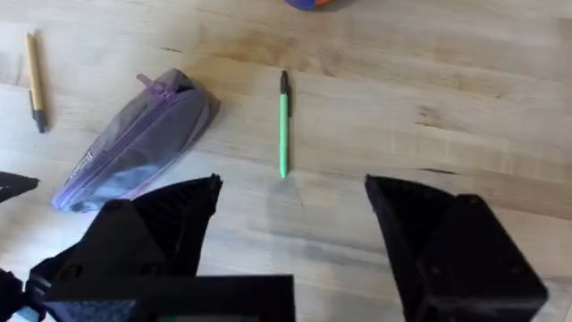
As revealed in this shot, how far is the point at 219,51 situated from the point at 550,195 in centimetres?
48.7

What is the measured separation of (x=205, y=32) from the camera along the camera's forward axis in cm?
46.5

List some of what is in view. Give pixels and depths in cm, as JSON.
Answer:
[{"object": "green pen", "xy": [283, 125], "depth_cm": 44.4}, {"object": "bench", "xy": [429, 89], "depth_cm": 44.8}]

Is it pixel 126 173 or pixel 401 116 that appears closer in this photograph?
pixel 126 173

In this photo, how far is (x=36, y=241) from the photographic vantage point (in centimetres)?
45.1

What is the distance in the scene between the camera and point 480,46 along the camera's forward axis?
450 mm

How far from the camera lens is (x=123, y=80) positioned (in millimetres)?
463

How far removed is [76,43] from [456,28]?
0.539 m

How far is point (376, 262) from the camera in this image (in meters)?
0.432

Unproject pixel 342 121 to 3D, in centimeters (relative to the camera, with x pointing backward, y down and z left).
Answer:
(-44.8, -4.8, -7.3)

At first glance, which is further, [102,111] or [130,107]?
[102,111]

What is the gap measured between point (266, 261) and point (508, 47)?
17.33 inches

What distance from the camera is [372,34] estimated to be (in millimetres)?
457

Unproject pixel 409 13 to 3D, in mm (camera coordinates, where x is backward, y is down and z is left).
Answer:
(-458, -200, -168)

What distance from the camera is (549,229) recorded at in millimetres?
427

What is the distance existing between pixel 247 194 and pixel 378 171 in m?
0.180

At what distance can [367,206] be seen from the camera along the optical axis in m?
0.438
